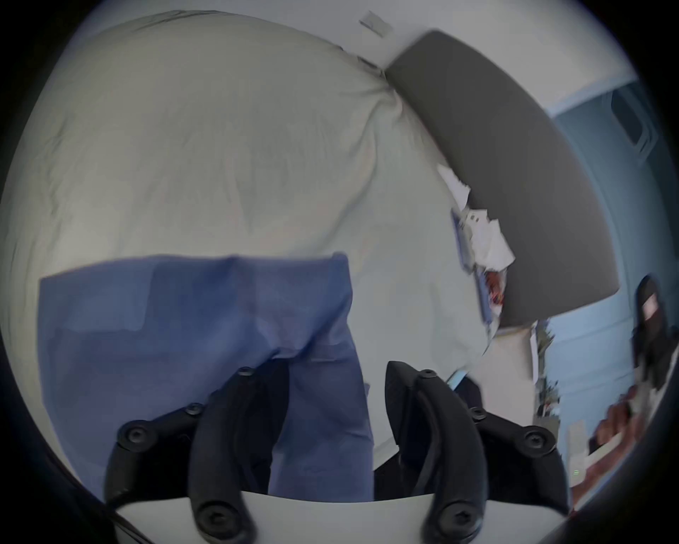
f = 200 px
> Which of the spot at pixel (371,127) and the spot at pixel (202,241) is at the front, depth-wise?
the spot at pixel (202,241)
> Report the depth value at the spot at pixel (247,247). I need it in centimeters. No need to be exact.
around 15 cm
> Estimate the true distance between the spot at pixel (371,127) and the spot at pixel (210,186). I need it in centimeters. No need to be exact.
around 34 cm
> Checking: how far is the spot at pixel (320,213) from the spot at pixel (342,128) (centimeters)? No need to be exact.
around 19 cm
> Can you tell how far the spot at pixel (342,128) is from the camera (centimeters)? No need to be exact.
around 27 cm
